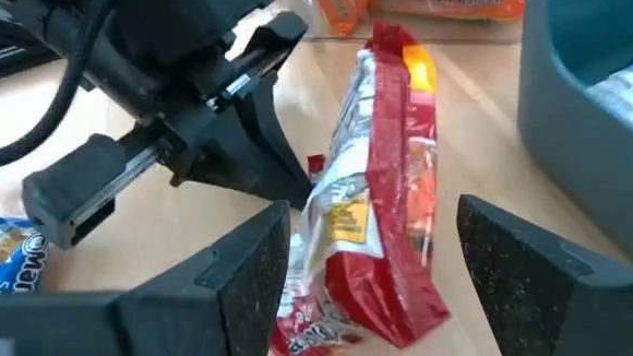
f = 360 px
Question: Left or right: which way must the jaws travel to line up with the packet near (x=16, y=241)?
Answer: left

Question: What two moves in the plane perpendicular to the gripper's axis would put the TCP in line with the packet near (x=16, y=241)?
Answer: 19.4 cm to the left, then 5.8 cm down

